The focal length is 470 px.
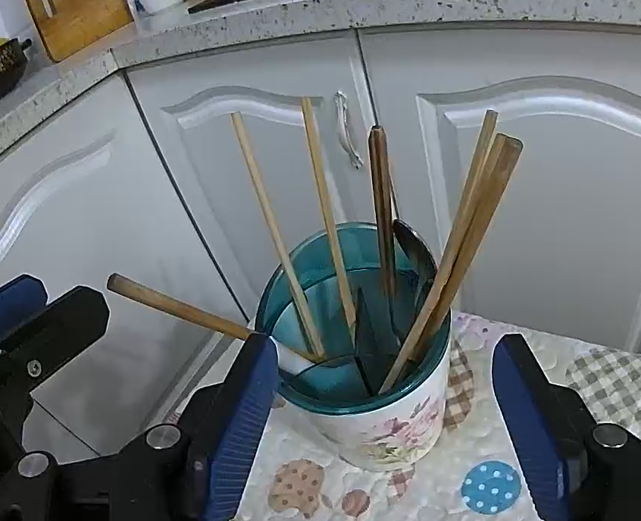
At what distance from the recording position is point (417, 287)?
0.969 ft

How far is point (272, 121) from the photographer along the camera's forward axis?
2.043 feet

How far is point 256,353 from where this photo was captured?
11.6 cm

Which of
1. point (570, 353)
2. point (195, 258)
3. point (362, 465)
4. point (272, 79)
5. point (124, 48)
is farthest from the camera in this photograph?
point (195, 258)

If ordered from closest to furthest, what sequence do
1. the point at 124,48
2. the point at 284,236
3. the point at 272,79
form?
1. the point at 272,79
2. the point at 124,48
3. the point at 284,236

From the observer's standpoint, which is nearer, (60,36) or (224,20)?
(224,20)

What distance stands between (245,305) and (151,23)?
633mm

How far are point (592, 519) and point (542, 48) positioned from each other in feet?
1.420

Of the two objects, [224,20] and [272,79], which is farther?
[272,79]

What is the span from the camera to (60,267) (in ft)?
2.224

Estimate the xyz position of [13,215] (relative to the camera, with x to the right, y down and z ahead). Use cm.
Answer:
(-46.5, -5.6, 59.0)

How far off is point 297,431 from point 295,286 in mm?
136

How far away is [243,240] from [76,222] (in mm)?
318

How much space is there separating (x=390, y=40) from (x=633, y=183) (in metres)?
0.310

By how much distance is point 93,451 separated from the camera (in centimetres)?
76.4

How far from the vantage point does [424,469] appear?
1.023ft

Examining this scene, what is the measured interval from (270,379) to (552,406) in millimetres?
70

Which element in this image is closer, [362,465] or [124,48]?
[362,465]

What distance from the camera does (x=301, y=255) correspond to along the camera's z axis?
31.2 cm

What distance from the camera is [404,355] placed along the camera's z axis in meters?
0.261

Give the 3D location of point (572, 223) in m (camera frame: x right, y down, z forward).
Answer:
(0.299, -0.041, 0.498)

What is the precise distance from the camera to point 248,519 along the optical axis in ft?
1.038

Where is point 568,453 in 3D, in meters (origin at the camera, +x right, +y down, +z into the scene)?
(0.044, 0.037, 0.072)
